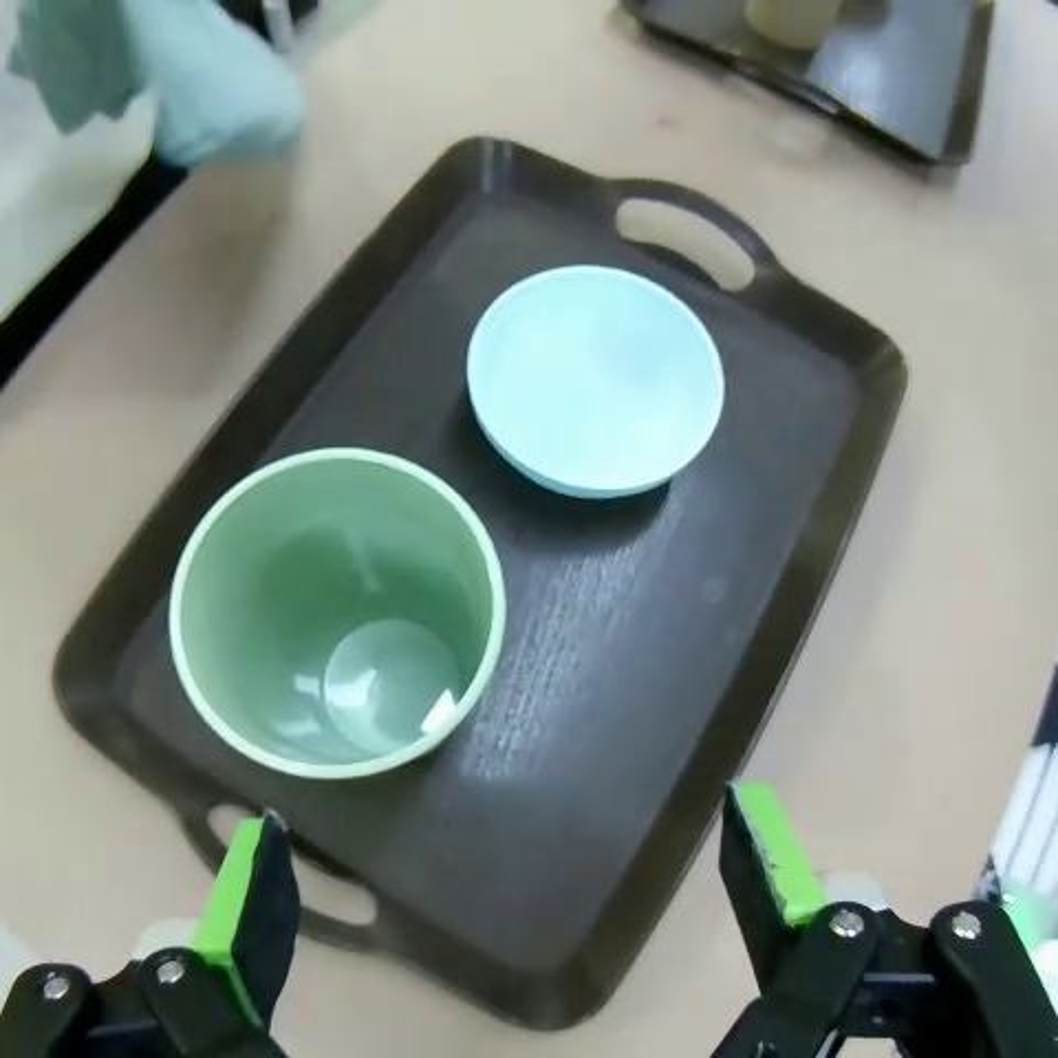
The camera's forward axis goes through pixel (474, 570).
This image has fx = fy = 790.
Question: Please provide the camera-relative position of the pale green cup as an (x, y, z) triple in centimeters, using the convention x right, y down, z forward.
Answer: -5.5, 1.2, 32.1

